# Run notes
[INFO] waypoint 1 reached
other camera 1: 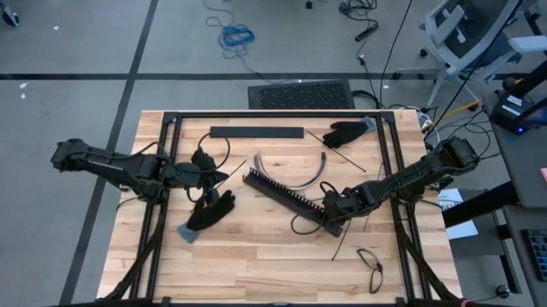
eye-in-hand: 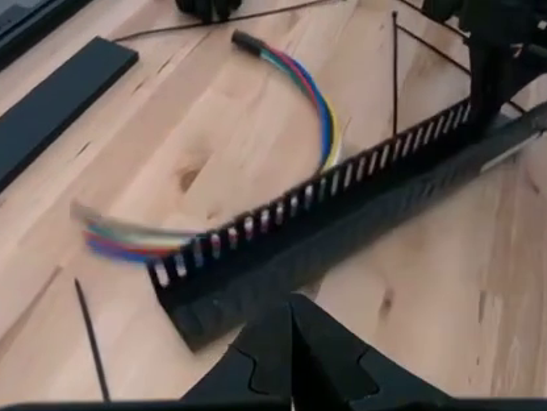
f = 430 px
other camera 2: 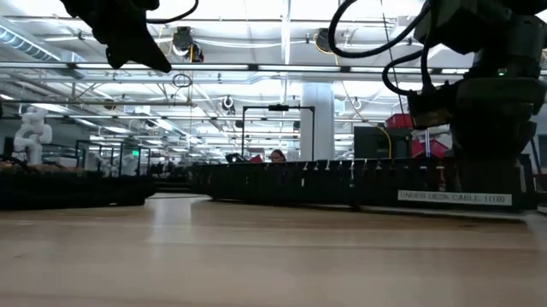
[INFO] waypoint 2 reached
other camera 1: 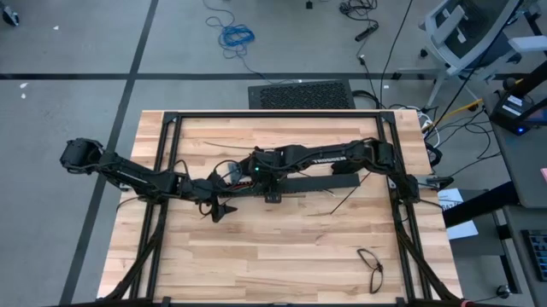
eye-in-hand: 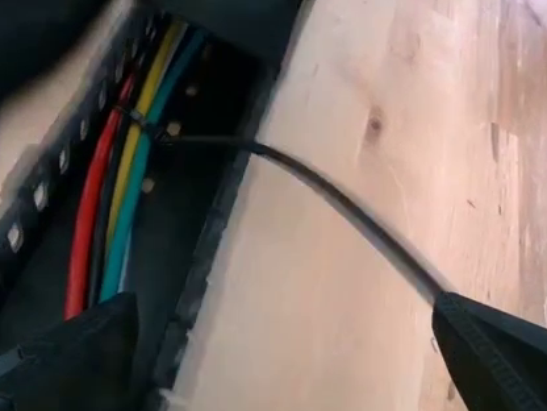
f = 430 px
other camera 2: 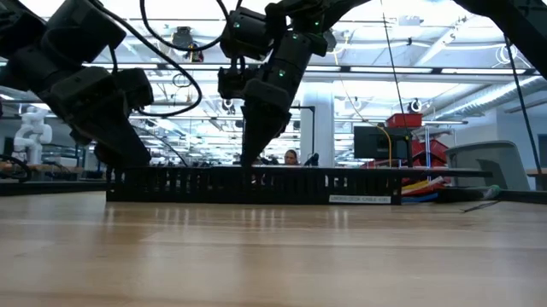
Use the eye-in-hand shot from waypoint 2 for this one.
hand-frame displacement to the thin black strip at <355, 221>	Right: 0.032m, then up: 0.001m, then forward: 0.072m.
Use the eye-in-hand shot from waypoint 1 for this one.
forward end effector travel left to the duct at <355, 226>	0.216m.
